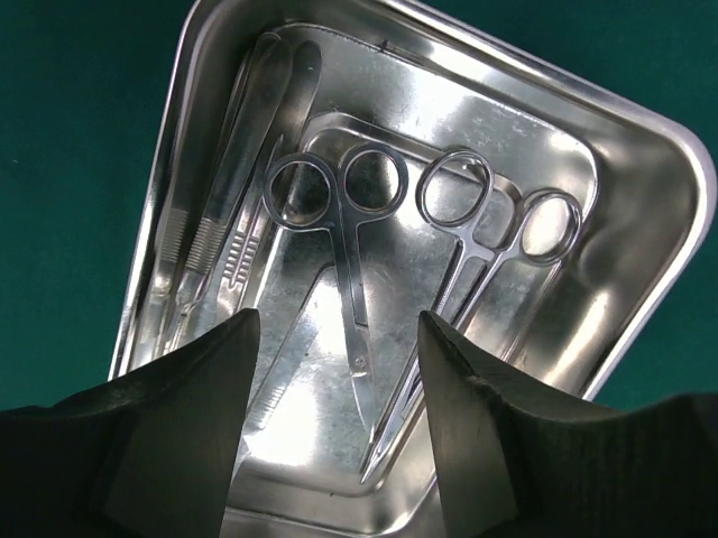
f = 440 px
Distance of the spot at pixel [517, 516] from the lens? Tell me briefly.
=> Relative to the camera, the spot at pixel [517, 516] sits at a depth of 0.067 m.
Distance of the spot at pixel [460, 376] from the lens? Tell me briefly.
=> Relative to the camera, the spot at pixel [460, 376] sits at a depth of 0.092 m.
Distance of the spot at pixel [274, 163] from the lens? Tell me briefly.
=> Relative to the camera, the spot at pixel [274, 163] sits at a depth of 0.156 m.
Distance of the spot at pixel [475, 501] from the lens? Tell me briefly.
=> Relative to the camera, the spot at pixel [475, 501] sits at a depth of 0.082 m.
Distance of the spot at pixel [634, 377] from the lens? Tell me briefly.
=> Relative to the camera, the spot at pixel [634, 377] sits at a depth of 0.204 m.
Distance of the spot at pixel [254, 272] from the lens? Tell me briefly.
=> Relative to the camera, the spot at pixel [254, 272] sits at a depth of 0.171 m.
